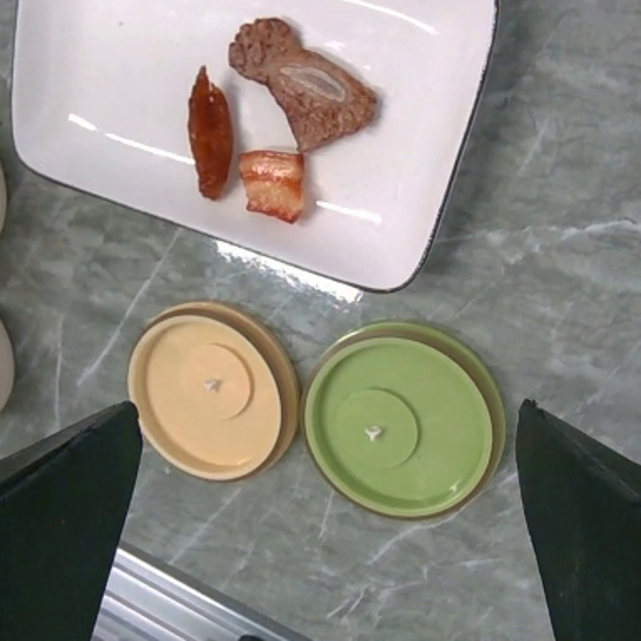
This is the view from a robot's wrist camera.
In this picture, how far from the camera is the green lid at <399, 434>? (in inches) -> 14.3in.
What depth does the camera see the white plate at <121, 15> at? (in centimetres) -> 35.1cm.
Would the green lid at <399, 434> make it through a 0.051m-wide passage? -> No.
